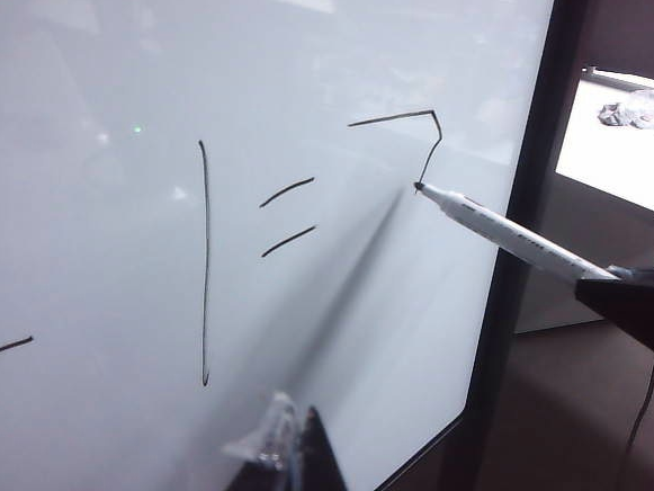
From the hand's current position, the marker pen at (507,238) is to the right.
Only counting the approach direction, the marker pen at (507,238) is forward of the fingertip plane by 16.9 centimeters.
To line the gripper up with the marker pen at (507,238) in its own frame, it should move 9.2 centimeters right and 6.0 centimeters down.
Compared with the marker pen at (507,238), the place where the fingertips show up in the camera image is lower.
